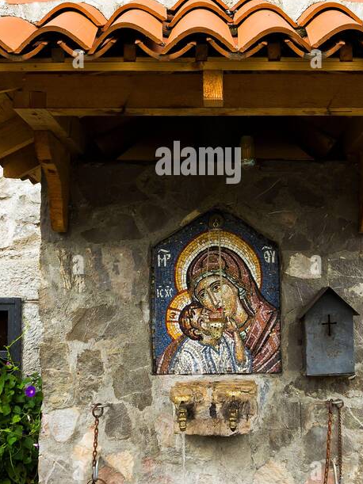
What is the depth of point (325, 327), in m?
3.02
